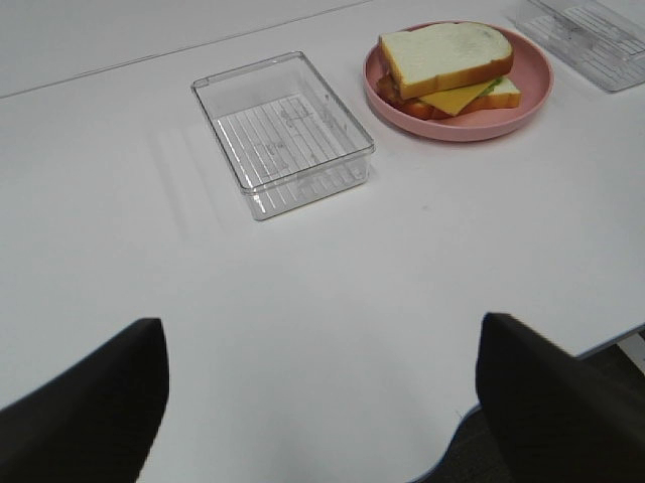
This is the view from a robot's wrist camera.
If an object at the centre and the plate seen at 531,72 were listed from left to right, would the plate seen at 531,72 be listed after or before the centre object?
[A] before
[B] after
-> B
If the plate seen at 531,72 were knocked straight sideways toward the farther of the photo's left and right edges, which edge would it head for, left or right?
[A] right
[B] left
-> B
